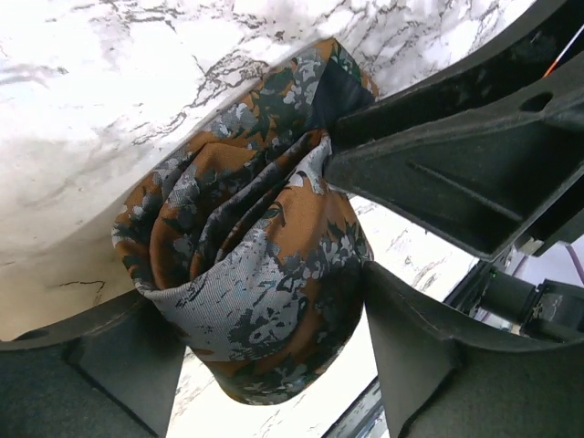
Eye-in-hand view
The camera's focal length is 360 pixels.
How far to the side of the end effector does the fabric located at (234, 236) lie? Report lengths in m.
Probably 0.013 m to the left.
